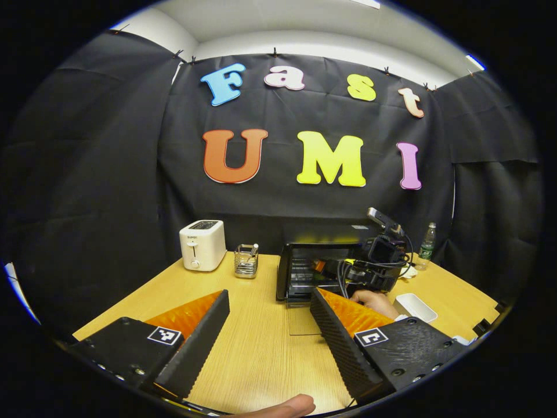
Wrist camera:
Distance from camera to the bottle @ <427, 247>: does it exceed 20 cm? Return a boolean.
true
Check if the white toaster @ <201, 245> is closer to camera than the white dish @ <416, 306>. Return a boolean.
false
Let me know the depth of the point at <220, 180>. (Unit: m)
Estimated at 0.771 m.
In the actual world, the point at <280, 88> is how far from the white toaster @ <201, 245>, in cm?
Around 87.3 cm, point to point.
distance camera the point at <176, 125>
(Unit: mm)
Around 714 mm.
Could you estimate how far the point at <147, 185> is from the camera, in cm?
Approximately 66.9 cm.
